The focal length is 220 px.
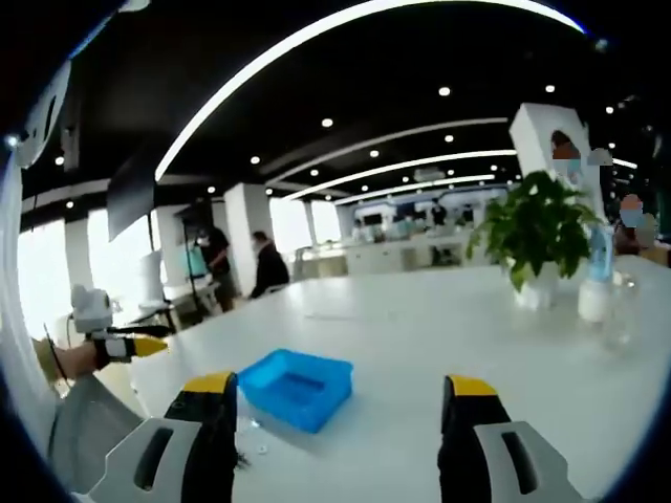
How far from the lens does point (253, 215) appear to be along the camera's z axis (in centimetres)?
367.7

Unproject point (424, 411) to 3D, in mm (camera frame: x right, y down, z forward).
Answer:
(117, 197, 241)

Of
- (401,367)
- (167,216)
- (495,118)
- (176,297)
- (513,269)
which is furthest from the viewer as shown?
(167,216)

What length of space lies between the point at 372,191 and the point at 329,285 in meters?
4.138

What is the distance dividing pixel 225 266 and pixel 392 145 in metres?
3.508

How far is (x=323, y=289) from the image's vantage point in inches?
42.57

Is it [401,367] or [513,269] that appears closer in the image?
[401,367]

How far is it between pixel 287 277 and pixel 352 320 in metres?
1.680

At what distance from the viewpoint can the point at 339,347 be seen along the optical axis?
48.4cm

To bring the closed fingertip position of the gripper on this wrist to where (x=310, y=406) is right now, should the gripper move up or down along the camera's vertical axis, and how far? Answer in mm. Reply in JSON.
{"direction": "down", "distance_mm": 109}

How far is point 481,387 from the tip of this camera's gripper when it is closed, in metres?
0.080

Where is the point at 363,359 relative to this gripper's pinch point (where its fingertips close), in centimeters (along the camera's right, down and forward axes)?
(4.6, 12.3, 28.8)

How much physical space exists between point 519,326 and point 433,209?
462.2 centimetres

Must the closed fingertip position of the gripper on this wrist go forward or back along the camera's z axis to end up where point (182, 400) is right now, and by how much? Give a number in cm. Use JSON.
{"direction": "back", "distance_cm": 6.1}

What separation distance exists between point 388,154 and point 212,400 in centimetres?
474.4

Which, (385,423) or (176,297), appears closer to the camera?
(385,423)

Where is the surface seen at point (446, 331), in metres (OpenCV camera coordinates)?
(0.246, 0.147, 0.450)

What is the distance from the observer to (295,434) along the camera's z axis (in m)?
0.234

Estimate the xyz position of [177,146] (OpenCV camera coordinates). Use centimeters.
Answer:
(-169.9, -128.3, 162.5)

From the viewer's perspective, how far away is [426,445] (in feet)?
0.594

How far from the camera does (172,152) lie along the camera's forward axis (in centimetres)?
167.3

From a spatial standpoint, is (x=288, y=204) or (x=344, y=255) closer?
(x=344, y=255)

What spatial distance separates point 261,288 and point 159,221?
9.832ft

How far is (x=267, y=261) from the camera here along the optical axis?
2116 mm

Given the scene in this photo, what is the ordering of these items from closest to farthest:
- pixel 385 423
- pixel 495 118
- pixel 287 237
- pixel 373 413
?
pixel 385 423
pixel 373 413
pixel 495 118
pixel 287 237

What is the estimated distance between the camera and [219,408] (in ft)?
0.221

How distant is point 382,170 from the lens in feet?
14.491
